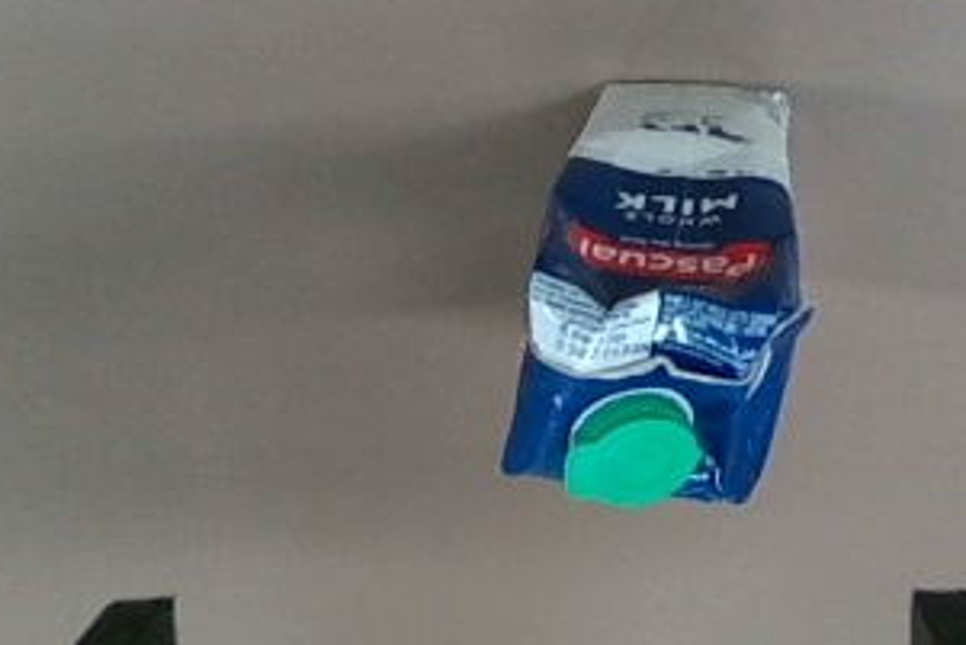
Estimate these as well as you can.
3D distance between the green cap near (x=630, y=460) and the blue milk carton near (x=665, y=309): 41 millimetres
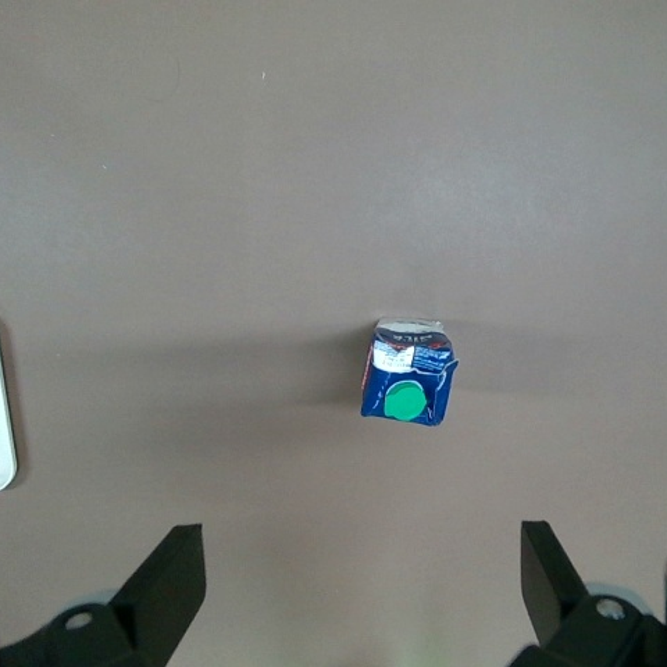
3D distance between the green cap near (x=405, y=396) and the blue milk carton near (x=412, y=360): 29 millimetres
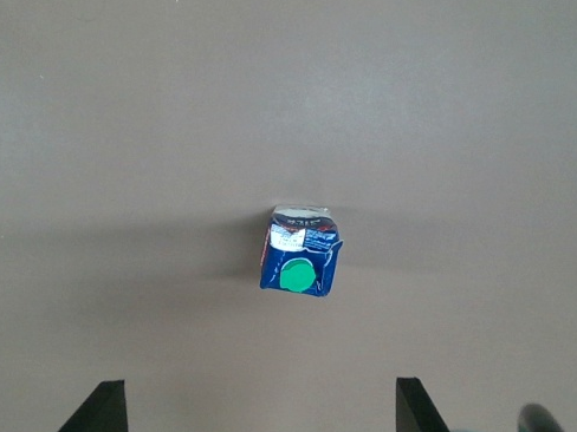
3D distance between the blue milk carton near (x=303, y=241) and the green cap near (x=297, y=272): 29 millimetres
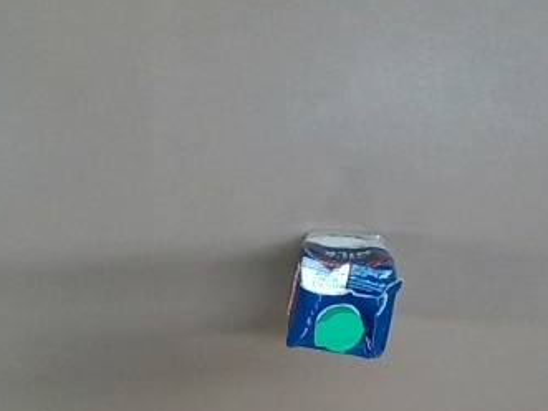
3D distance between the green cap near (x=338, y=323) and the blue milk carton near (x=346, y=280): 30 millimetres
